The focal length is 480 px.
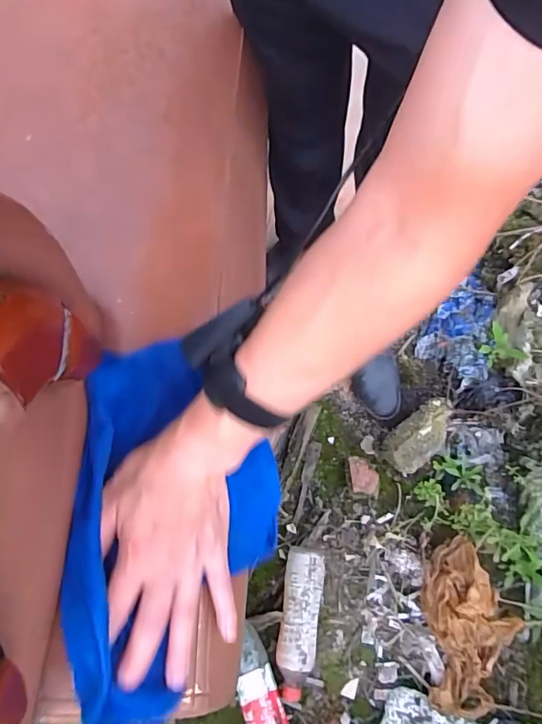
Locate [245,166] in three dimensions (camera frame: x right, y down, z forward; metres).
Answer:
(-0.031, -0.236, 0.585)

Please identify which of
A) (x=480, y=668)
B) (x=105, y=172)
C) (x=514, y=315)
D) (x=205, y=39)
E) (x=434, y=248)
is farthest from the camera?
(x=514, y=315)

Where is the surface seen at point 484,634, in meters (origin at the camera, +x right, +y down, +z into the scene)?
(0.343, 0.437, 0.778)

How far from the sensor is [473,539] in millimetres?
869

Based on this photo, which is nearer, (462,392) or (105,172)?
(105,172)

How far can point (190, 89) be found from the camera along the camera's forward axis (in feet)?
1.88

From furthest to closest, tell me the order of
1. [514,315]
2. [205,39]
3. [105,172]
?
1. [514,315]
2. [205,39]
3. [105,172]

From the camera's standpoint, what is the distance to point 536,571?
32.36 inches

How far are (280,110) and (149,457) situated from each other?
1.977 ft

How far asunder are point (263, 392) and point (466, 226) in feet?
0.52

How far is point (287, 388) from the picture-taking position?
0.32m

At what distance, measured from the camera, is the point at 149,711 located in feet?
1.12

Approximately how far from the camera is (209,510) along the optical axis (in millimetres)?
372

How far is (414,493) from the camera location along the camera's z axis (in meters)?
0.95

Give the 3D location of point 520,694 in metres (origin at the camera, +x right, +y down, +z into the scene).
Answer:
(0.413, 0.550, 0.802)

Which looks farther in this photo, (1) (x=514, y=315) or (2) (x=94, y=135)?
(1) (x=514, y=315)

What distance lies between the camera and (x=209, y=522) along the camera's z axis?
370mm

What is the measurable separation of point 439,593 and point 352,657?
195mm

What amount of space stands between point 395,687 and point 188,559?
0.66m

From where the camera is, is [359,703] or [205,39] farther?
[359,703]

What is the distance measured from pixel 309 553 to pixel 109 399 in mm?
572

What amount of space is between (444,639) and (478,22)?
0.86 meters

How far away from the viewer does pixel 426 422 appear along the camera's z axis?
923mm
